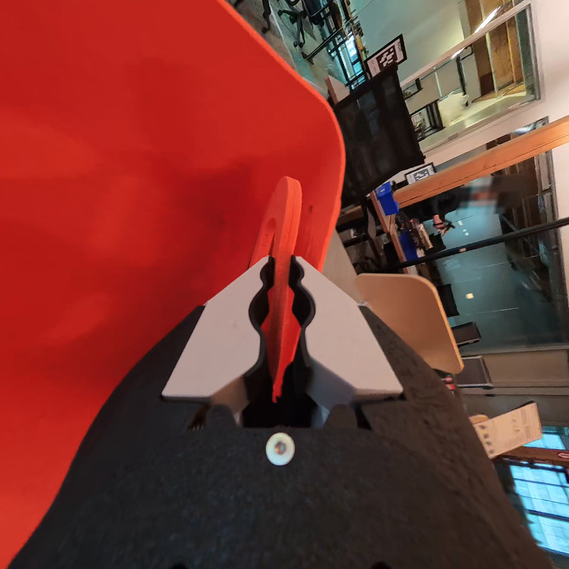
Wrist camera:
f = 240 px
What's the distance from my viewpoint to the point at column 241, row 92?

0.176 m.

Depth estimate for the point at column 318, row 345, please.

0.078 m.

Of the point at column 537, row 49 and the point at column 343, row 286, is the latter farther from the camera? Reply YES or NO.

NO.

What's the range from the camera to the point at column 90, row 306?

0.178 m.

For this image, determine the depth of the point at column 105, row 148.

0.191 m.

